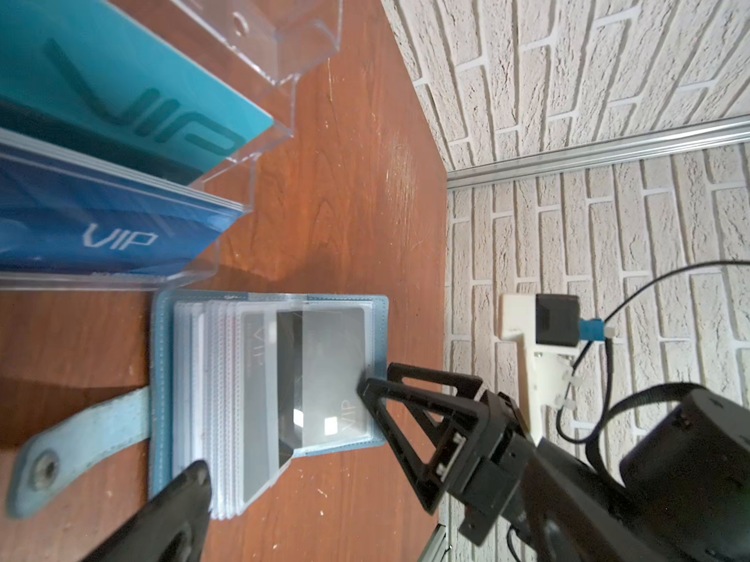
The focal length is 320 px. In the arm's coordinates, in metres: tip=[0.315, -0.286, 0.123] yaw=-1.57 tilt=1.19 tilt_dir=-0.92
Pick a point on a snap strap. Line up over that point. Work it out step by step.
Snap strap: at (86, 438)
Spot straight below the gripper: (152, 433)
Offset right in the picture ≈ -0.021 m
Offset up in the picture ≈ 0.003 m
Picture right, in the arm's axes = (cos(yaw), sin(yaw)) = (cos(-1.57), sin(-1.57)) = (0.001, -1.000)
Picture up, in the arm's axes = (-sin(yaw), cos(yaw)) = (1.000, 0.001)
Move = offset right × picture right + offset up × picture up = -0.021 × (0.001, -1.000) + 0.003 × (1.000, 0.001) = (0.003, 0.021) m
Target = tip + move = (0.315, -0.286) + (0.003, 0.021) = (0.318, -0.265) m
Distance to move = √(0.003² + 0.021²) = 0.021 m
Lined up before moving (within 0.02 m)? 0.021 ≥ 0.02, so no
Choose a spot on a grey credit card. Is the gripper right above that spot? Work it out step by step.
Grey credit card: at (330, 370)
Spot straight below the gripper: (152, 433)
Offset right in the picture ≈ 0.096 m
Offset up in the picture ≈ 0.018 m
Picture right, in the arm's axes = (cos(yaw), sin(yaw)) = (cos(-1.57), sin(-1.57)) = (0.001, -1.000)
Picture up, in the arm's axes = (-sin(yaw), cos(yaw)) = (1.000, 0.001)
Move = offset right × picture right + offset up × picture up = 0.096 × (0.001, -1.000) + 0.018 × (1.000, 0.001) = (0.018, -0.096) m
Target = tip + move = (0.315, -0.286) + (0.018, -0.096) = (0.333, -0.382) m
Distance to move = √(0.018² + (-0.096)²) = 0.098 m
Lined up (within 0.02 m)? 0.098 ≥ 0.02, so no
